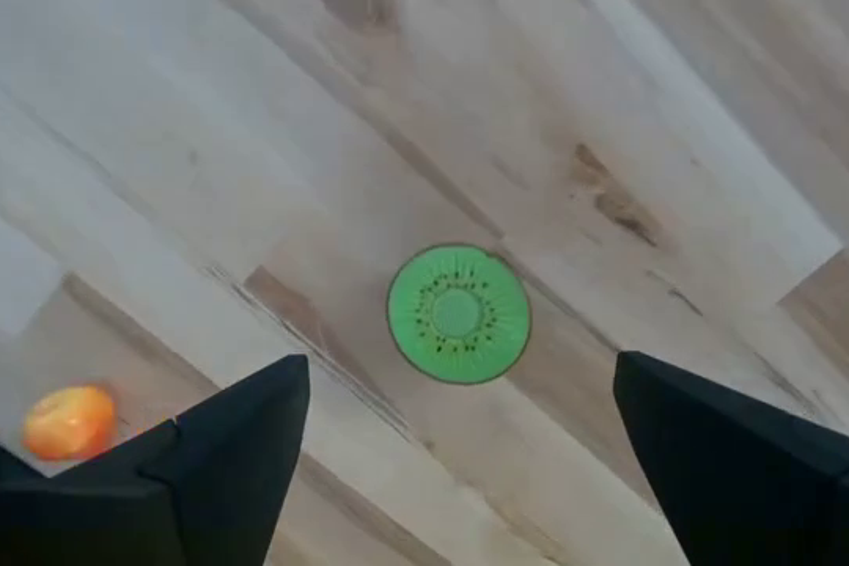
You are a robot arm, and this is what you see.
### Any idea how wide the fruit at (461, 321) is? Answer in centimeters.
4.8 centimeters

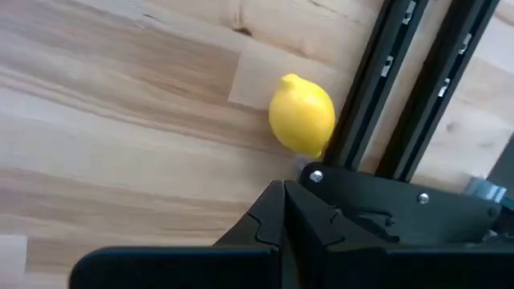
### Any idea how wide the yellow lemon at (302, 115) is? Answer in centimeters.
4.8 centimeters

